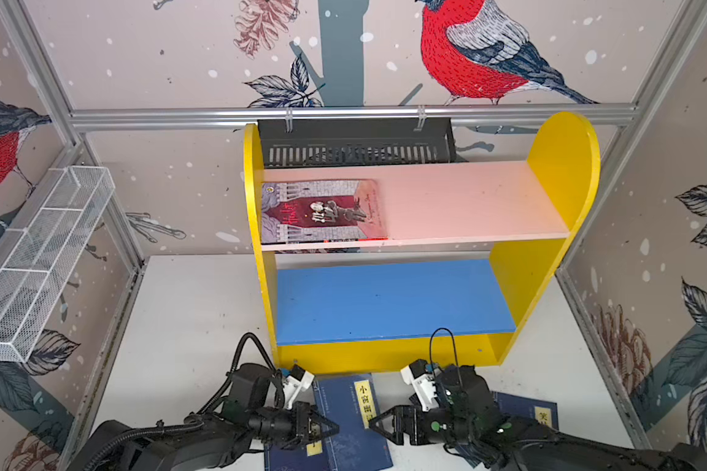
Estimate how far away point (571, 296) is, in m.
1.201
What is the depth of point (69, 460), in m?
0.927
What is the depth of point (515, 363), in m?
1.023
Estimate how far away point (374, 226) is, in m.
0.704
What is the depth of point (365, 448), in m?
0.841
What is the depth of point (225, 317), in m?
1.100
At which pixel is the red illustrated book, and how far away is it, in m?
(294, 211), 0.719 m
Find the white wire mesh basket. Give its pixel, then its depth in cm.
(56, 227), 85.7 cm
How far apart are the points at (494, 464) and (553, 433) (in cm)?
9.4
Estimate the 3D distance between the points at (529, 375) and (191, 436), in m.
0.758
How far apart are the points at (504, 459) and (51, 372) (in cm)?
85.9
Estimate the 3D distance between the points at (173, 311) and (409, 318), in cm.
58.9
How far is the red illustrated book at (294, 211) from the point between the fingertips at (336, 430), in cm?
41.2
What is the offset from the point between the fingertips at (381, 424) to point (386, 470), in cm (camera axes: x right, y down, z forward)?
1.1, 8.8, 0.4
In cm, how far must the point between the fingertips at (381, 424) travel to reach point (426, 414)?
10.6
